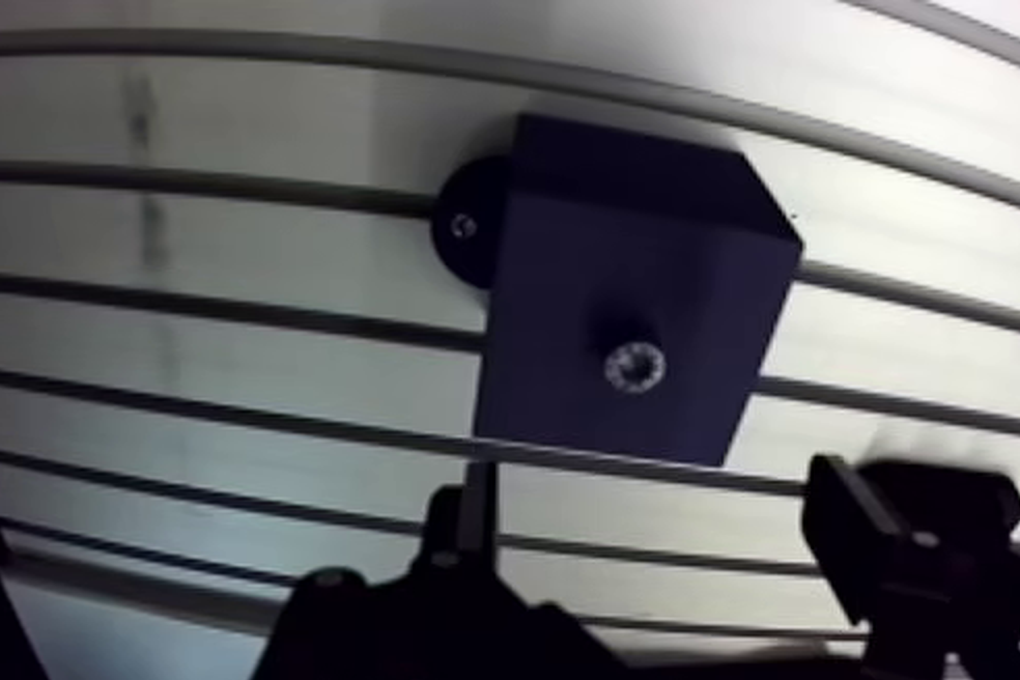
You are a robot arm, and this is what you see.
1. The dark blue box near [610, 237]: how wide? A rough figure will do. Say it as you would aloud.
Seven centimetres.
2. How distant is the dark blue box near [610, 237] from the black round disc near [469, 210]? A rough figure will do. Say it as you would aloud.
Seven centimetres.
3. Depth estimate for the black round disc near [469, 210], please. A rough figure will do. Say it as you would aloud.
Twenty-five centimetres.
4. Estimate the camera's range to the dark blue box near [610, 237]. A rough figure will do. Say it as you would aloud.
Nineteen centimetres.
